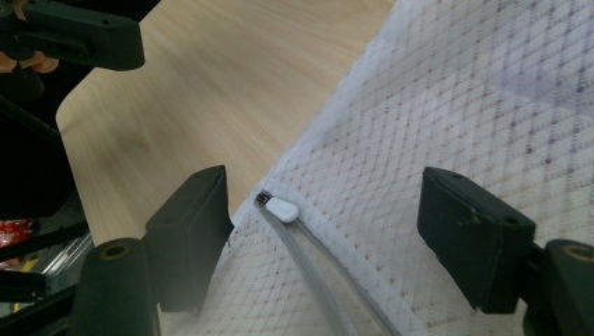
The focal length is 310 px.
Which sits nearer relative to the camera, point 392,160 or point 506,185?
point 506,185

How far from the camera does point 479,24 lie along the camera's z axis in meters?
0.136

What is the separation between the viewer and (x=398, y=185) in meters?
0.144

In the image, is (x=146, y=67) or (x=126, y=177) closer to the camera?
(x=126, y=177)

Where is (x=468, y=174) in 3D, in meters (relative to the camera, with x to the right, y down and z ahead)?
(0.074, 0.003, 0.130)

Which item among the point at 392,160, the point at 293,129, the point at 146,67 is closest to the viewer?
the point at 392,160

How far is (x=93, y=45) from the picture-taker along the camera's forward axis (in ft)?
0.415

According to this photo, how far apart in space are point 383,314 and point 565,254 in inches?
3.15

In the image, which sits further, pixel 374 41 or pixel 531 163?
pixel 374 41

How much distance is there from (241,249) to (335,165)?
0.071 m

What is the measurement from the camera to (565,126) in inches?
4.65

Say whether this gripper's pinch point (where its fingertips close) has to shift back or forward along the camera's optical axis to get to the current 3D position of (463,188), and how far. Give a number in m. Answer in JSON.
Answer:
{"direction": "back", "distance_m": 0.034}

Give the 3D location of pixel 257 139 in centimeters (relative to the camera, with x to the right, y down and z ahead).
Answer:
(-2.6, -1.9, 20.1)

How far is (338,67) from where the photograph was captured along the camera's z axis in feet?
0.643

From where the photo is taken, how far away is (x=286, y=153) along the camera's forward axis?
18.5 cm

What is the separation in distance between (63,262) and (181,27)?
134.4 centimetres

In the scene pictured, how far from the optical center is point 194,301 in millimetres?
73

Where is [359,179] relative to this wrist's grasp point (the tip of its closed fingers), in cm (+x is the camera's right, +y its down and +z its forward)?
(2.4, 0.0, 4.6)

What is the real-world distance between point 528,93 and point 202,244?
0.142 m

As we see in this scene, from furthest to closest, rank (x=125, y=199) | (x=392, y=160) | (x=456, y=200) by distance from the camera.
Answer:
1. (x=125, y=199)
2. (x=392, y=160)
3. (x=456, y=200)

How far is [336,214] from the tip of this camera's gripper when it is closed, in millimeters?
49

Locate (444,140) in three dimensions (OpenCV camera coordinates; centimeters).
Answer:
(6.8, -1.2, 14.0)

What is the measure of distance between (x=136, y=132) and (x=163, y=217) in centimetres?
22.7

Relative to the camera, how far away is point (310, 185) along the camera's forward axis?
0.170m

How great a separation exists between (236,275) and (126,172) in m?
0.142

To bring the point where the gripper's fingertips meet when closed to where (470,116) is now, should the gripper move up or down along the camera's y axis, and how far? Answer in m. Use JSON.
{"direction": "up", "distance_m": 0.030}

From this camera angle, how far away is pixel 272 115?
20.3cm
